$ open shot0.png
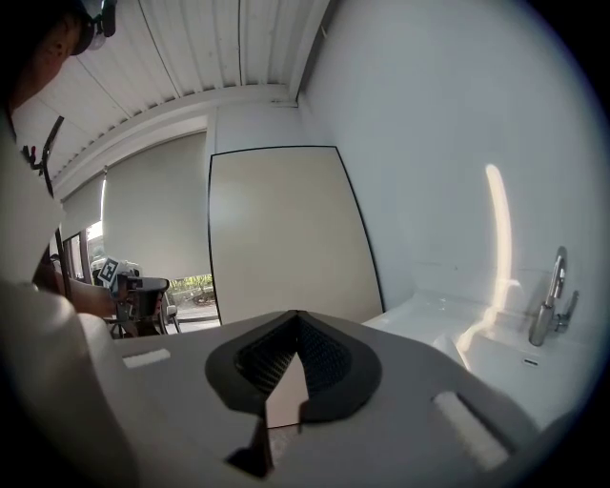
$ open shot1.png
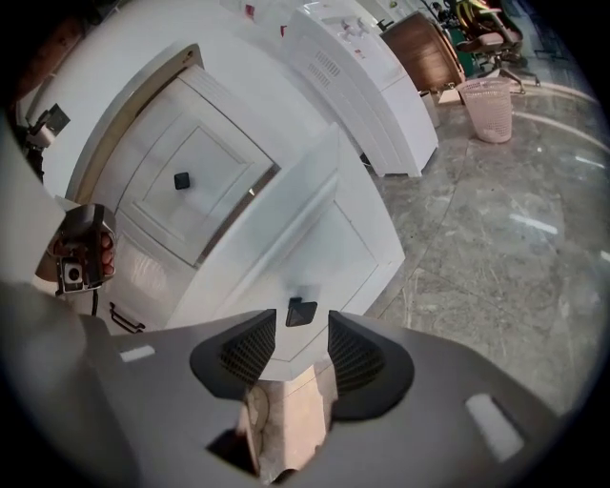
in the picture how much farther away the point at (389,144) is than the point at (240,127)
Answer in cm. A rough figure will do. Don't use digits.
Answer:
twenty-nine centimetres
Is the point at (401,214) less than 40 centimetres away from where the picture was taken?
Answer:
no
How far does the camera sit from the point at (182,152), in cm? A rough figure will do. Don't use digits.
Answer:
twenty-one centimetres
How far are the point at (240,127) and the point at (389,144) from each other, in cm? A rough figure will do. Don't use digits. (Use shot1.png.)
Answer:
sixty-three centimetres
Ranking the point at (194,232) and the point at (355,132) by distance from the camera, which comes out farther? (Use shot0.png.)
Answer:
the point at (194,232)
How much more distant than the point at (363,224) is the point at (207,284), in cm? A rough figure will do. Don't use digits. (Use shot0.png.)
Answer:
forty-eight centimetres
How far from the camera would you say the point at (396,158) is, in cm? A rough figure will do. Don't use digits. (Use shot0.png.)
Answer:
fifty-five centimetres
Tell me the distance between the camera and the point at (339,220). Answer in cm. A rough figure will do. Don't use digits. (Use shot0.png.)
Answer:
eighty-four centimetres
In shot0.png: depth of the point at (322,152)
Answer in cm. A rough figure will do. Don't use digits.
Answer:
ninety-four centimetres
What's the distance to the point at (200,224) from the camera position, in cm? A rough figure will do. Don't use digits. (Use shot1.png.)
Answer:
twenty-six centimetres
